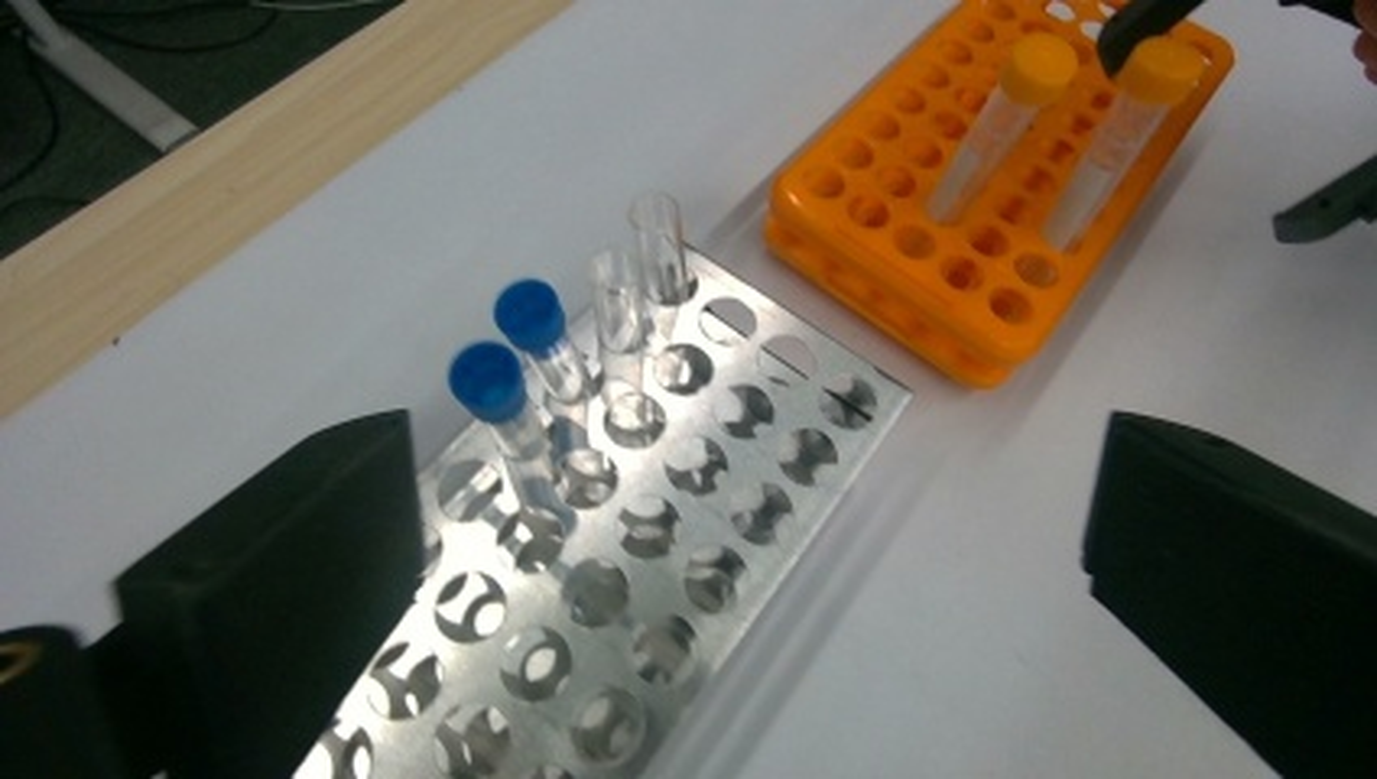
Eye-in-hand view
Q1. If the orange-capped tube at <1040, 66> had been mistakenly moved to exactly where the blue cap at <485, 378> is, which way would it need to go back in the image, left or right?
A1. right

Q2. A speaker who always confuses left and right asks for 'the left one' of the blue cap at <485, 378> and the orange-capped tube at <1040, 66> in this picture. Which do they actually want, the blue cap at <485, 378> or the orange-capped tube at <1040, 66>?
A2. the orange-capped tube

Q3. From which side should air be blown at the orange rack at <962, 284> to move it away from the photo's middle, left or right?
A3. left

